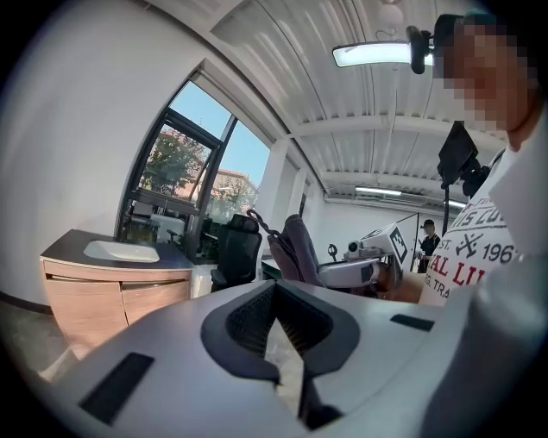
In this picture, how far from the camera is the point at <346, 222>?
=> Looks like 4.06 m.
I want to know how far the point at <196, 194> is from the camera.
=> Its depth is about 1.41 m.
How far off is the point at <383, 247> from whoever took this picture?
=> Roughly 0.16 m.
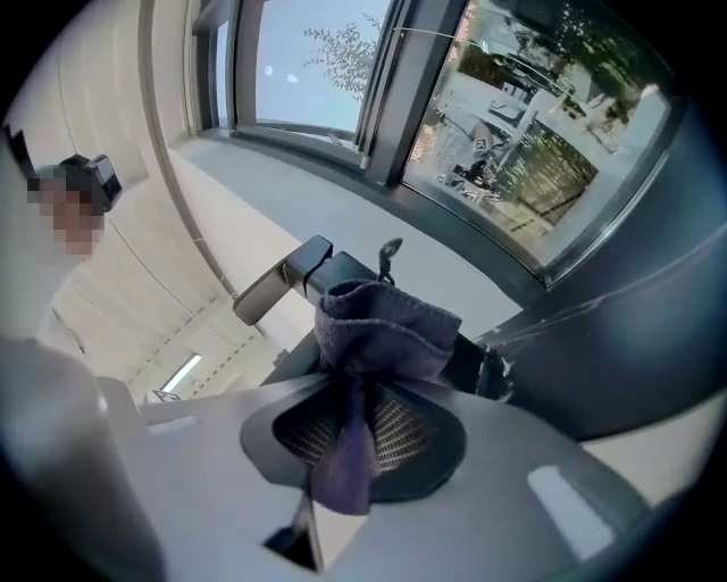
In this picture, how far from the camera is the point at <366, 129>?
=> Looks like 0.33 m.
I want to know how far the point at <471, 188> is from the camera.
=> Its depth is about 0.40 m.
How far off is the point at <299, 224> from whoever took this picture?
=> Roughly 0.31 m.
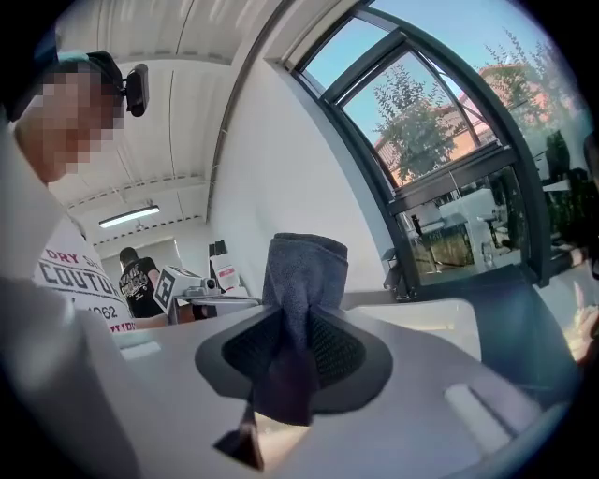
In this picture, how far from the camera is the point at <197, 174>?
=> Looks like 2.14 m.
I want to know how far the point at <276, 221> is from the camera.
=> Its depth is about 1.07 m.
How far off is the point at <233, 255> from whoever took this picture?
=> Roughly 2.44 m.
